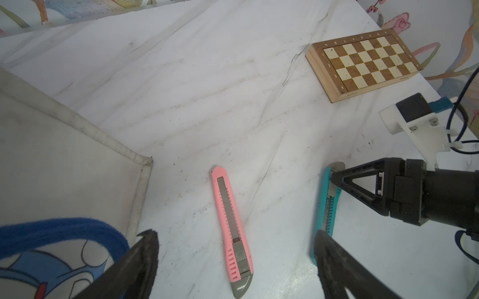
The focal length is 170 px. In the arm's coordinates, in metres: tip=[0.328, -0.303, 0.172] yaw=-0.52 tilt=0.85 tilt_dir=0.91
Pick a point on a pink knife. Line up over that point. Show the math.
Pink knife: pixel (225, 207)
Going straight down, the gripper lands at: (220, 224)
Gap right in the image ≈ 0.008 m
Gap up in the image ≈ 0.023 m
Image right, in the arm's axes = (cos(yaw), sin(yaw)) = (cos(-0.52), sin(-0.52)) = (0.868, -0.497)
Image up, in the arm's axes = (-sin(yaw), cos(yaw)) = (0.497, 0.868)
Move = gap right * image right + gap up * image up = 0.008 * (0.868, -0.497) + 0.023 * (0.497, 0.868) = (0.018, 0.016) m
Goal = tip + move = (0.328, -0.303) + (0.018, 0.016) = (0.346, -0.287) m
Distance to move = sqrt(0.018^2 + 0.016^2) = 0.024 m
Already lined up (within 0.02 m)? 0.024 >= 0.02, so no
